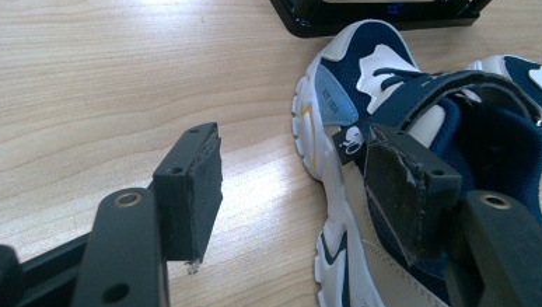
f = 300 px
1. How far back from the lens is the surface at (245, 70)? I need it in millimeters. No need to be exact. Leave out the unit.
218
2. How far back from the lens is the surface at (425, 111)? I need it in millimeters. No need to be exact. Leave out the unit.
112
3. How far back from the lens is the surface at (165, 187)? I need it in millimeters. No need to be exact. Leave out the unit.
74
4. How far back from the lens is the surface at (177, 115)? I need it in millimeters. No need to be exact. Leave out the unit.
185
5. How far back from the lens is the surface at (76, 76)? I need it in millimeters. No need to be exact. Leave out the unit.
176
